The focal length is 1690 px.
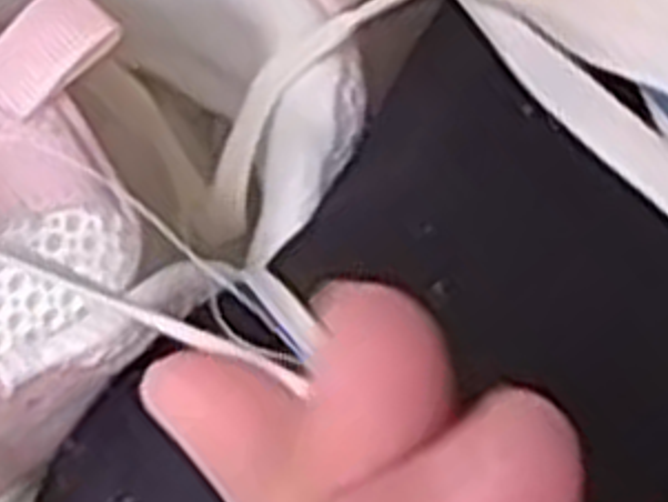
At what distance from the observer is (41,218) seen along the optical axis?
0.282 m

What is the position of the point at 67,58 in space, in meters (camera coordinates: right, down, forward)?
(-0.045, -0.033, 0.287)

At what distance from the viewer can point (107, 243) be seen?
0.932ft

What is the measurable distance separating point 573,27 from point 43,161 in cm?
9.1

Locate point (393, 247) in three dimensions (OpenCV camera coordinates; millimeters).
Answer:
(10, 0, 294)

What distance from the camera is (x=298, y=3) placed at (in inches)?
12.62

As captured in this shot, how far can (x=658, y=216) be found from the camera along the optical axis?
0.279 meters

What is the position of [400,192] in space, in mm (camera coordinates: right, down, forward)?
(11, -10, 301)

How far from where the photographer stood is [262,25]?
32.5cm

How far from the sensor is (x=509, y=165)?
0.292 metres

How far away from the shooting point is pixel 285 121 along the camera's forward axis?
32.0 centimetres

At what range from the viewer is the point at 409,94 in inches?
12.39

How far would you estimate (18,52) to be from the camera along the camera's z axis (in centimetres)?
29.1
